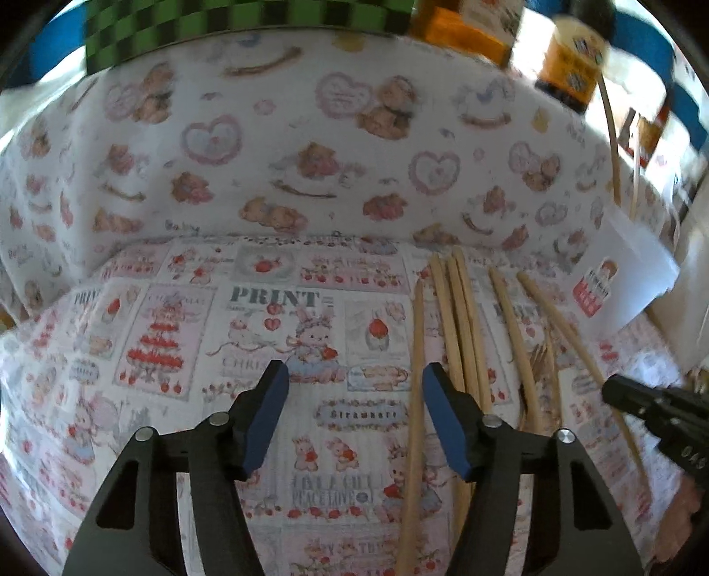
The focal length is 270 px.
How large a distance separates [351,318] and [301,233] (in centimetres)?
7.8

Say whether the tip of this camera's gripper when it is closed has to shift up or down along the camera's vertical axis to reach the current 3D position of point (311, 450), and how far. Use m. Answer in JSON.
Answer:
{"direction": "down", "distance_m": 0.033}

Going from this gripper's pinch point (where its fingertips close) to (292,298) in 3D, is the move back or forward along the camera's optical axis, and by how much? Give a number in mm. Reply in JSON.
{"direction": "forward", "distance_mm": 27}

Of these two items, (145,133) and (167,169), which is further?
(167,169)

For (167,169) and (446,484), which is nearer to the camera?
(446,484)

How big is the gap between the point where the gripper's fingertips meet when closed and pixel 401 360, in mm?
28

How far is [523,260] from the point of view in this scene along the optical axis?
0.22 meters

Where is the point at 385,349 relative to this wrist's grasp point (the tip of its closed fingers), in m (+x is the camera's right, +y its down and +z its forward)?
(0.018, -0.006, 0.014)

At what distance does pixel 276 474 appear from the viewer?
0.10 m

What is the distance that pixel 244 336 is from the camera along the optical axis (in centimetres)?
13.7

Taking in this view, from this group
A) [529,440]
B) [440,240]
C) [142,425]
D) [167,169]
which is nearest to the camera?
[529,440]

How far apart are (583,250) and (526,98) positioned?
208 millimetres

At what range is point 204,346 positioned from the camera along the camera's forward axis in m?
0.13

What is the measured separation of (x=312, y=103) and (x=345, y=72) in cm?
2.4

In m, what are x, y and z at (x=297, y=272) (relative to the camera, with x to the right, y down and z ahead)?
(-0.035, -0.015, 0.171)

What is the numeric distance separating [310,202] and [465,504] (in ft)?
0.63

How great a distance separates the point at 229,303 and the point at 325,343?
6.2 cm

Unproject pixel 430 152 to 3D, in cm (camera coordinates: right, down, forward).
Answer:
(4.7, -8.6, 14.3)

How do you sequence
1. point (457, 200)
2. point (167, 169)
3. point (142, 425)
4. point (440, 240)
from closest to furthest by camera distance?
point (142, 425) → point (167, 169) → point (457, 200) → point (440, 240)

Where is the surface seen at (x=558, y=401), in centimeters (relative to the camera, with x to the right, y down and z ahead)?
(13.5, 6.9, 13.1)

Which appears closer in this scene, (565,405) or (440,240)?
(565,405)

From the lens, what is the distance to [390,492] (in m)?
0.10

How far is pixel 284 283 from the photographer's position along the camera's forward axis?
0.536 ft

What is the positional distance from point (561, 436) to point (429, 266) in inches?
5.95

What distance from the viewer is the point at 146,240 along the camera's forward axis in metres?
0.17

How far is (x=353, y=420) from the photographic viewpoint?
117 millimetres

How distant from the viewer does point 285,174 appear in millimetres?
144
